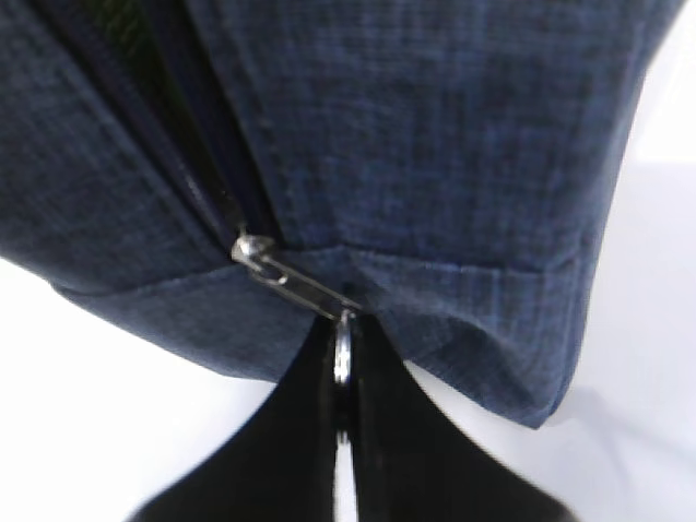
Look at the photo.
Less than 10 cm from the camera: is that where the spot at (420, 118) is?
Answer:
yes
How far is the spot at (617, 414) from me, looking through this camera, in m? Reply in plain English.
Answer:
The estimated depth of the spot at (617, 414) from the camera is 0.143 m.
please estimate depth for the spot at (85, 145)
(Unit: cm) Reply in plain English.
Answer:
The estimated depth of the spot at (85, 145) from the camera is 7.0 cm.
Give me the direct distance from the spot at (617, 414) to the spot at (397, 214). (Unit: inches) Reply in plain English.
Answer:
Straight-line distance, the spot at (617, 414) to the spot at (397, 214): 4.1 in.
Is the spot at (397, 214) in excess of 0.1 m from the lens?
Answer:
no
